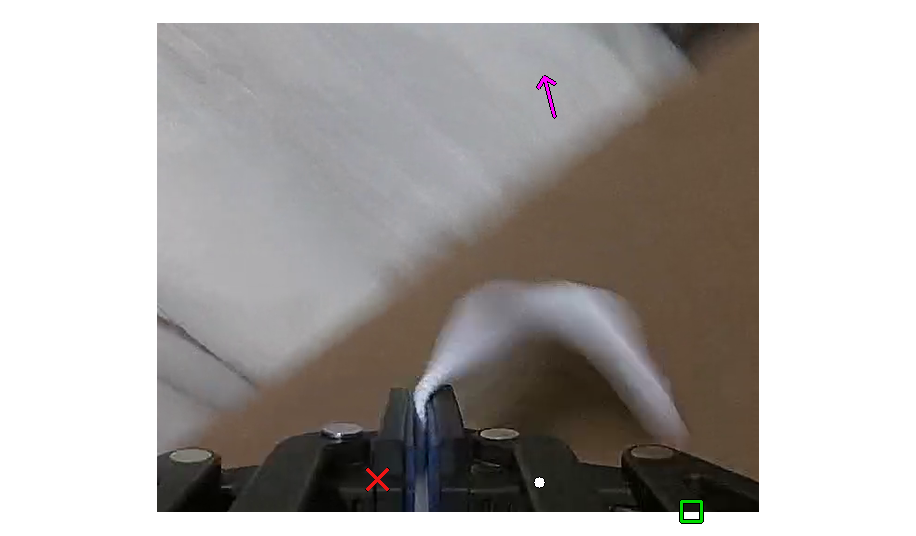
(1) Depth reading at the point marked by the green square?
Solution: 7.6 cm
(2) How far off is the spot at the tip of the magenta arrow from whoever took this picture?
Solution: 59.1 cm
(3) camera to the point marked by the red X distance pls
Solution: 10.0 cm
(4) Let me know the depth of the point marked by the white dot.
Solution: 8.5 cm
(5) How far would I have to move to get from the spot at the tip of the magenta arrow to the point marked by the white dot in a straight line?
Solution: 54.6 cm
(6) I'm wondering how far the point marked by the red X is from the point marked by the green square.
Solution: 4.7 cm
